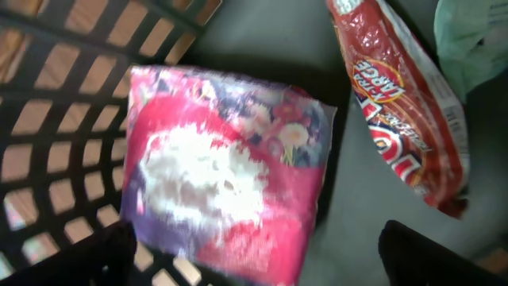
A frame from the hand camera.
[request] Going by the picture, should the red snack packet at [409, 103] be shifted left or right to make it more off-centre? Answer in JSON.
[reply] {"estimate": "right"}
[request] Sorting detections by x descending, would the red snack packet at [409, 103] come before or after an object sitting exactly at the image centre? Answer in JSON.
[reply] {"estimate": "before"}
